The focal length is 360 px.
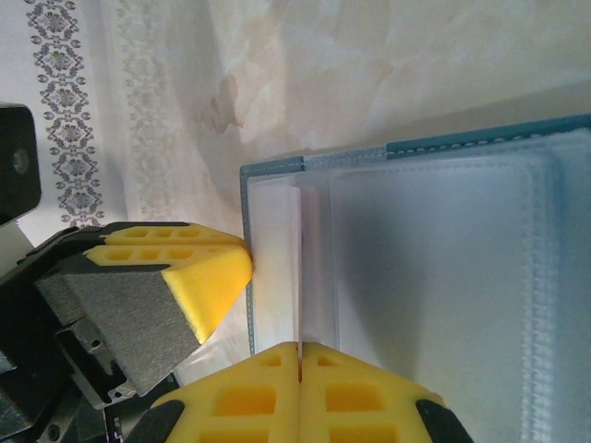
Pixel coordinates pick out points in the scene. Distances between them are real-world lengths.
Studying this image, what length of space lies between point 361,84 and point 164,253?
0.10 meters

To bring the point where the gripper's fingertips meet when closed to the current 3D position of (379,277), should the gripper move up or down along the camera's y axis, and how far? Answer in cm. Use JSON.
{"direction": "up", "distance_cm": 2.1}

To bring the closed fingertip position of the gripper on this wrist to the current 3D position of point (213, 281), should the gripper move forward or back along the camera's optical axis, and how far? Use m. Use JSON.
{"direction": "forward", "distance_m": 0.050}

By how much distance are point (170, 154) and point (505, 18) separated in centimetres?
27.8

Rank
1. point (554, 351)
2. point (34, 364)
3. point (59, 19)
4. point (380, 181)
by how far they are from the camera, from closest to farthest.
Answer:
1. point (554, 351)
2. point (380, 181)
3. point (34, 364)
4. point (59, 19)

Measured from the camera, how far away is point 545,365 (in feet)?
0.20

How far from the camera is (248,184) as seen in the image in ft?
0.55

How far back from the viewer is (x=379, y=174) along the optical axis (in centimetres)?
9.3

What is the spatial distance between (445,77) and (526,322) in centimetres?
5.2

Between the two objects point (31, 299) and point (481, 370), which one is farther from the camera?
point (31, 299)

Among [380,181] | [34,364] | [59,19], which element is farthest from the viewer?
[59,19]

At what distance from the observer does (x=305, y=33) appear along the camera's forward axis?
11.9 cm

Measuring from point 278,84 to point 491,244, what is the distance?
0.329ft

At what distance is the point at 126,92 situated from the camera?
0.47 meters

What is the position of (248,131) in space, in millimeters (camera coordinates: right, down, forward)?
(-21, -43, 165)

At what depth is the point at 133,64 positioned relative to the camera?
1.306 ft

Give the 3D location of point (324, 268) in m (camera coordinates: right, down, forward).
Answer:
(0.010, 0.014, 0.120)

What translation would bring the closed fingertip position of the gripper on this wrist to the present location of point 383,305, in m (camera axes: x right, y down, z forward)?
(0.023, -0.014, 0.004)

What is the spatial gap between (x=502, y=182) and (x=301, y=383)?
53 millimetres

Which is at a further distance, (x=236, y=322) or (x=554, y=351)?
(x=236, y=322)

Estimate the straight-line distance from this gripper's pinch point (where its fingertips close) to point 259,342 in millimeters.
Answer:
88

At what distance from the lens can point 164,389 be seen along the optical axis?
0.41 meters

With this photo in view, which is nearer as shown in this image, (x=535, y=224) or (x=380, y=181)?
(x=535, y=224)

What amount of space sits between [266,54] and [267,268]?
3.41 inches

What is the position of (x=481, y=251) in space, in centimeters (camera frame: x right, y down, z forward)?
(3.6, 0.5, 7.0)

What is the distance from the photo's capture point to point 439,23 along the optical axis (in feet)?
0.25

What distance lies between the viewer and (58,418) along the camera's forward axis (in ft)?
0.45
